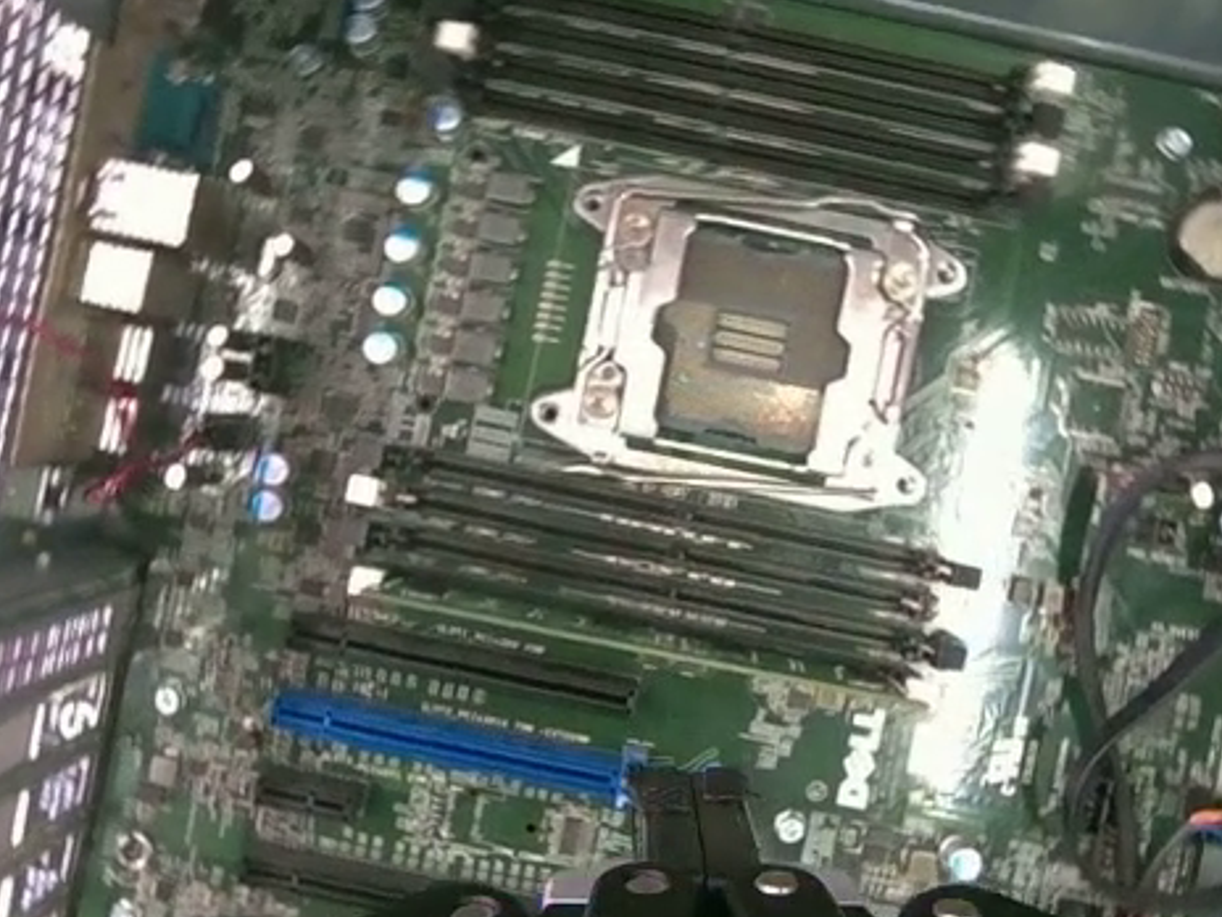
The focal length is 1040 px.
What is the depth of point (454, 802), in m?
0.27
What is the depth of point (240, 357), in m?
0.27
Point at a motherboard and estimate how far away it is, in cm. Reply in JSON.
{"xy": [670, 362], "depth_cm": 26.9}
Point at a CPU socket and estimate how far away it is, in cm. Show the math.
Pixel: (751, 330)
Edge pixels: (591, 304), (908, 370)
Apparent span = √((908 − 591)² + (370 − 304)²) = 324 px
Actual span ≈ 8.4 cm
Distance = focal length × actual span ÷ apparent span = 1040 × 8.4 ÷ 324 = 27.0 cm
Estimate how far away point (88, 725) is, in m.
0.26
